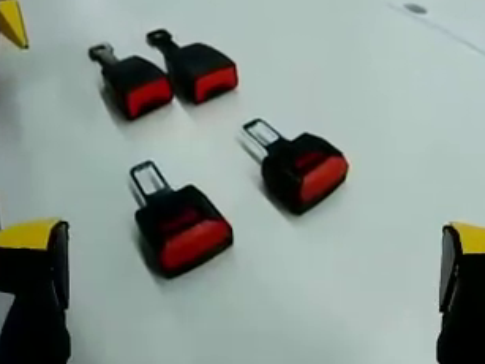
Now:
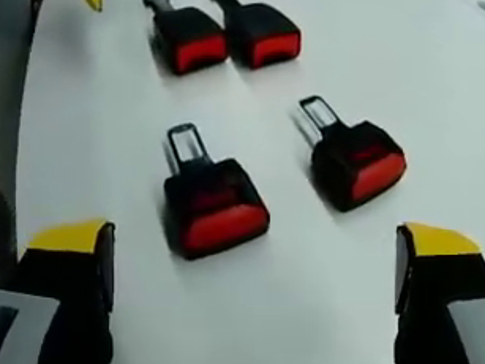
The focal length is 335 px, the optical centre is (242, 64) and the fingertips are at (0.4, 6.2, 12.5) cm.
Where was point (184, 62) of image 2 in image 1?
[134, 107]
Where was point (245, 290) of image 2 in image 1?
[223, 297]
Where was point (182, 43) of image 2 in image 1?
[130, 90]
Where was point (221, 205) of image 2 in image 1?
[188, 226]
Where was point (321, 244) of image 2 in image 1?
[282, 247]
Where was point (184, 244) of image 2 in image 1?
[161, 265]
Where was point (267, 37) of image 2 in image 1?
[207, 73]
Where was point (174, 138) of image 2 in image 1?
[137, 176]
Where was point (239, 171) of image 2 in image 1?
[198, 195]
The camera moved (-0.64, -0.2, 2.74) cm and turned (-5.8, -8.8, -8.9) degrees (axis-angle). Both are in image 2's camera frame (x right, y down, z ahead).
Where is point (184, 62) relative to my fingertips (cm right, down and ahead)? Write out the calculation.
In image 1: (134, 107)
Lens distortion: small
Without the rotation = (134, 107) rotated by (5.8, 8.8, 8.9) degrees = (186, 59)
Shift in y = 59 - 62 = -3 px, too small to triangulate
Depth by eye ~ 27.1 cm
Right of the camera = (x - centre x) * depth / focal length = (184 - 242) * 27.1 / 335 = -4.7 cm
Down from the camera = (y - centre y) * depth / focal length = (62 - 64) * 27.1 / 335 = -0.2 cm
Offset = (right, down, depth) - fingertips = (-4.7, -0.2, 27.1) - (0.4, 6.2, 12.5) = (-5.1, -6.4, 14.6) cm
Between the fingers? no
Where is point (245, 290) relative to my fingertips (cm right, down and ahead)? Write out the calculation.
In image 1: (223, 297)
Lens distortion: too large to triangulate
Depth by eye ~ 15.1 cm
Right of the camera ~ 0.2 cm
Down from the camera ~ 12.2 cm
Offset = (right, down, depth) - fingertips = (0.2, 12.2, 15.1) - (0.4, 6.2, 12.5) = (-0.2, 6.0, 2.6) cm
Between the fingers? no
